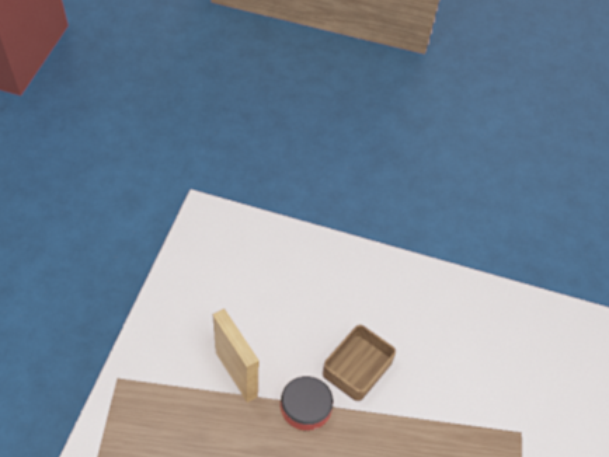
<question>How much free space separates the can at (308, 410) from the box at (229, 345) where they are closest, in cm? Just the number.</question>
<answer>3.7</answer>
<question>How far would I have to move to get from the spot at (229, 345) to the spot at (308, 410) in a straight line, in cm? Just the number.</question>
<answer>16.6</answer>
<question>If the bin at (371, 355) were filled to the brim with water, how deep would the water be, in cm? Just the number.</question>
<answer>3.6</answer>
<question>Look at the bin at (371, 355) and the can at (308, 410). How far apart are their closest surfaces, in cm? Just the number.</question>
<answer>1.7</answer>
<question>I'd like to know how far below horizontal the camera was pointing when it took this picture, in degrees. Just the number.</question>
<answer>54</answer>
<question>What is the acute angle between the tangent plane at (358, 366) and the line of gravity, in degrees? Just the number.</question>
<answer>90</answer>
